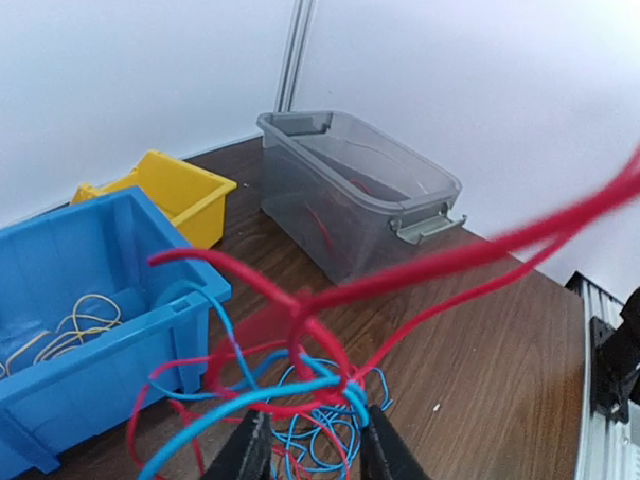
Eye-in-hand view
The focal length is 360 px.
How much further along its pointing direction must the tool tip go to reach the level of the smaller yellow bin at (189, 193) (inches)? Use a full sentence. For the fingertips to be even with the smaller yellow bin at (189, 193), the arm must advance 13.4 in.
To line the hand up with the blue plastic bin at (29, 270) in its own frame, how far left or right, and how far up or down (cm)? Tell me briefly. Shift 24.3 cm left and 3.7 cm down.
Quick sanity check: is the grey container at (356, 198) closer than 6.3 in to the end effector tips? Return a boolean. False
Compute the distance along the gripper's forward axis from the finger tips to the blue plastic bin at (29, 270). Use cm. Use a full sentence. The forward offset of the blue plastic bin at (29, 270) from the gripper's fingertips along the approach axis is 13.8 cm.
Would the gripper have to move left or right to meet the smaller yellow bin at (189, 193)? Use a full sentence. For alignment with the smaller yellow bin at (189, 193), the direction of travel is left.
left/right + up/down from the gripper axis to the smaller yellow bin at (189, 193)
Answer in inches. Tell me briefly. Go 6.2 in left and 1.5 in down.
